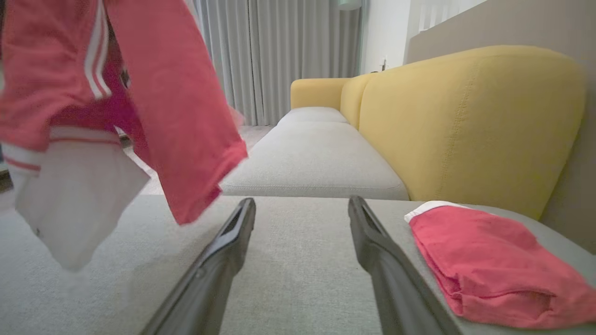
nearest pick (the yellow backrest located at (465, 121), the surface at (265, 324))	The surface at (265, 324).
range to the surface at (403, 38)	159.3 centimetres.
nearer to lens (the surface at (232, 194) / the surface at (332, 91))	The surface at (232, 194).
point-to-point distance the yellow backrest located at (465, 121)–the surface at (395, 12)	182.0 centimetres.
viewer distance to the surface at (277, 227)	34.8 centimetres.
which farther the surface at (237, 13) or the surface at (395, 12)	The surface at (237, 13).
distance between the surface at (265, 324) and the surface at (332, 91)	275.6 centimetres.
